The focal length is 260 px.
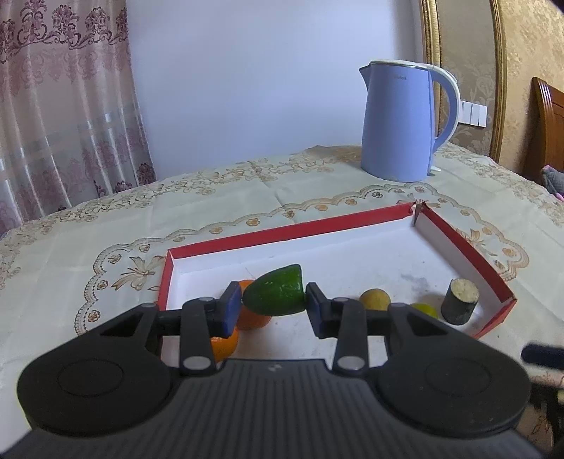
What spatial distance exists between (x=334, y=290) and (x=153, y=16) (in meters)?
1.27

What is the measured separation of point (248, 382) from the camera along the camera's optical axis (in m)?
0.06

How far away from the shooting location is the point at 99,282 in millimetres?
276

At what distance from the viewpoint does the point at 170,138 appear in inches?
43.94

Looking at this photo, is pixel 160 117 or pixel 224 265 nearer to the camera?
pixel 224 265

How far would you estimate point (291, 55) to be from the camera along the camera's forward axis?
88.6cm

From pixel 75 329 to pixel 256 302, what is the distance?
0.750ft

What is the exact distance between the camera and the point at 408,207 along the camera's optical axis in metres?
0.31

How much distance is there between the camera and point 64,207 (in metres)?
0.70

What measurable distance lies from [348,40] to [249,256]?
96.6 centimetres

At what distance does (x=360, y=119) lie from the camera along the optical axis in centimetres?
99.9

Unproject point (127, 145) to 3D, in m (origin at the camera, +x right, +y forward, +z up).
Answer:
(-0.699, 1.070, 0.372)

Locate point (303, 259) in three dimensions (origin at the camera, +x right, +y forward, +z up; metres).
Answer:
(0.031, 0.288, -0.039)

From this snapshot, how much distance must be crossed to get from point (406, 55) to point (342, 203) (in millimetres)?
855

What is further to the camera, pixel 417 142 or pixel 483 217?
pixel 417 142

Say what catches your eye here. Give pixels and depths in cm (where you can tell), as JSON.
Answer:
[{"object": "curtain", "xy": [52, 106]}, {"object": "blue electric kettle", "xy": [402, 120], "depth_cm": 41.5}, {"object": "green fruit", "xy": [424, 310]}, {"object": "red-walled box", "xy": [282, 231], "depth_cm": 29.2}, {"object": "yellow fruit", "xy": [374, 299], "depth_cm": 20.4}, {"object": "table", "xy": [105, 226], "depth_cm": 39.1}]

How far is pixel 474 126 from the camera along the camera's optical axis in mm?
779
